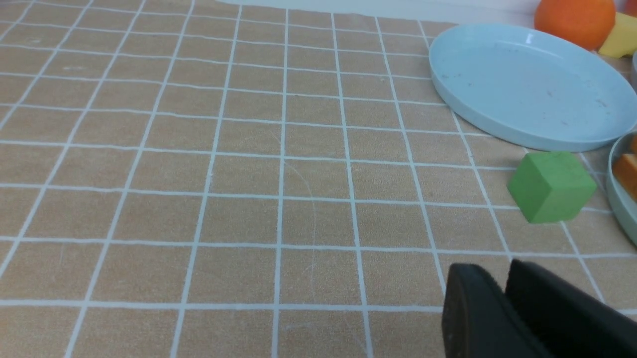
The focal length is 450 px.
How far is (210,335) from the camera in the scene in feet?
0.71

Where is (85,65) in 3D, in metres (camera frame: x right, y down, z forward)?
(-0.186, -0.094, 0.356)

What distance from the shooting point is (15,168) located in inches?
10.76

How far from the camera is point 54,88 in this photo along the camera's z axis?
13.05 inches

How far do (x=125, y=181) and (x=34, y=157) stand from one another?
0.06m

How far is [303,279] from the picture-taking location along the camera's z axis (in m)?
0.24

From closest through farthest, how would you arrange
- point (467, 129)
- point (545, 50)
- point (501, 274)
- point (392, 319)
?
point (392, 319) < point (501, 274) < point (467, 129) < point (545, 50)

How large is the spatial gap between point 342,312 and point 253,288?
0.05 metres

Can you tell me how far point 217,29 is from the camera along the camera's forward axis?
1.378ft

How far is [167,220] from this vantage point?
26.1cm

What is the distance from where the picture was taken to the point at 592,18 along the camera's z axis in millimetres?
446

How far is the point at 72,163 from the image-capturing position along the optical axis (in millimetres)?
282

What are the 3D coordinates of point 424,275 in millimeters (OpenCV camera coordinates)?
(59, 52, 257)

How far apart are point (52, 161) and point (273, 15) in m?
0.26

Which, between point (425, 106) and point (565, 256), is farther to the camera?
point (425, 106)

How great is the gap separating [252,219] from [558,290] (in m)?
0.19

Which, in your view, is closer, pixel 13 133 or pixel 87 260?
pixel 87 260

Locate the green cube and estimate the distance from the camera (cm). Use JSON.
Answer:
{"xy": [550, 187], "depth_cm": 27.7}
